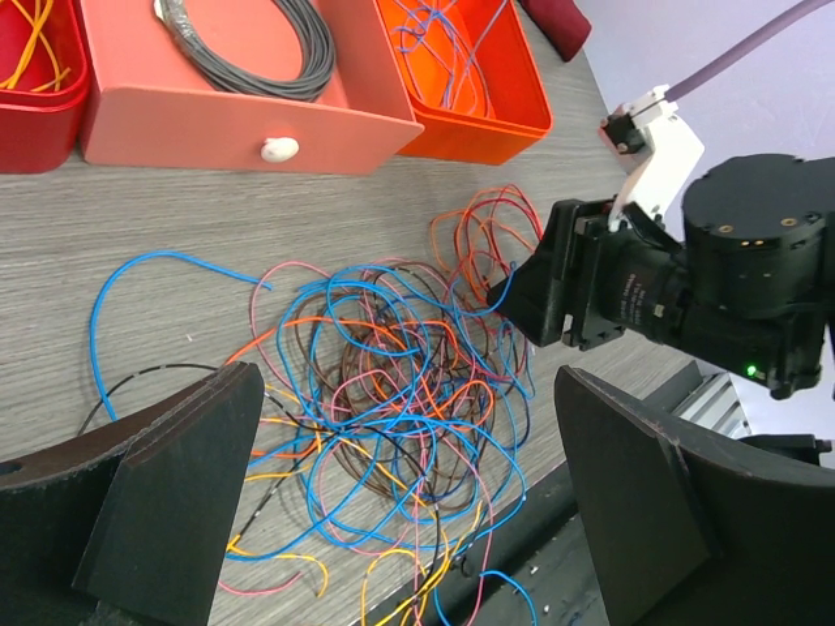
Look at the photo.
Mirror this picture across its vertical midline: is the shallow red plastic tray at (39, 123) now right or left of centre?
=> right
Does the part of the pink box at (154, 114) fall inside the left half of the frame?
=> yes
